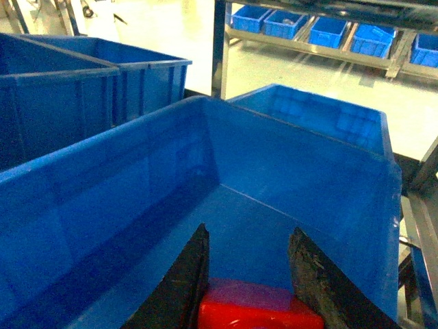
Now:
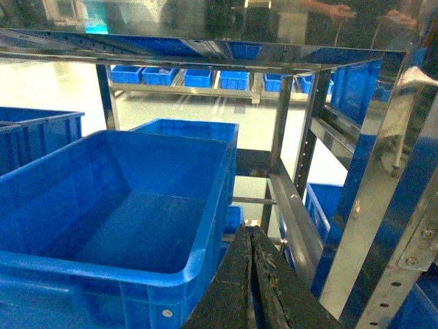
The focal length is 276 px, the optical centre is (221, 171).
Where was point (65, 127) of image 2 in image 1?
[168, 76]
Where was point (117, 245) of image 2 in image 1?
hidden
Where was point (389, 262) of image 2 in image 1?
out of view
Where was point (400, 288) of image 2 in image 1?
out of view
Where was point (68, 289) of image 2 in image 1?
out of view
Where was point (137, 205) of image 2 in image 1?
[224, 208]
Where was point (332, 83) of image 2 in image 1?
out of view
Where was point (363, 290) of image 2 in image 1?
out of view
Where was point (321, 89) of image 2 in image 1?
out of view
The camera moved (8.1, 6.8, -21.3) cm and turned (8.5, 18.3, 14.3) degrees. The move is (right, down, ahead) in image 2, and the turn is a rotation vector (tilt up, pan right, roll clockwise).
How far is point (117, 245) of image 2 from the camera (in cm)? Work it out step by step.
Same point in image 1: hidden, so can't triangulate
Estimated depth ≈ 53.5 cm
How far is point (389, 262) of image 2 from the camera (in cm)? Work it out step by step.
Same point in image 1: out of view, so can't triangulate
Estimated depth ≈ 35.5 cm
